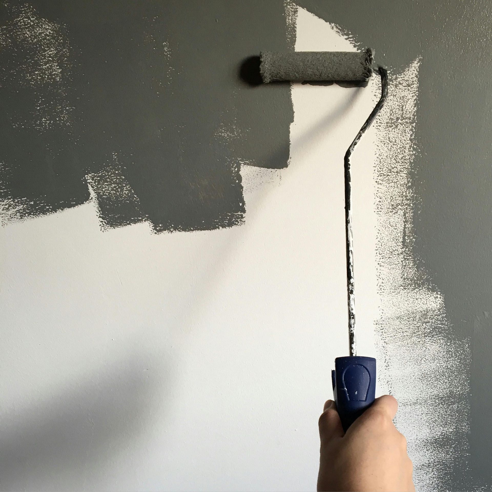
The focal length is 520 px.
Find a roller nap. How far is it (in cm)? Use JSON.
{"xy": [316, 65], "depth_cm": 49.1}
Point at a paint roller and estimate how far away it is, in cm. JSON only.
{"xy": [339, 69], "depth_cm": 49.5}
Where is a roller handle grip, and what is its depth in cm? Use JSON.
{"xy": [353, 387], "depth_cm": 38.7}
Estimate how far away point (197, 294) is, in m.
0.520
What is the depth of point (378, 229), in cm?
52.1
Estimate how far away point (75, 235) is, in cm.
51.2
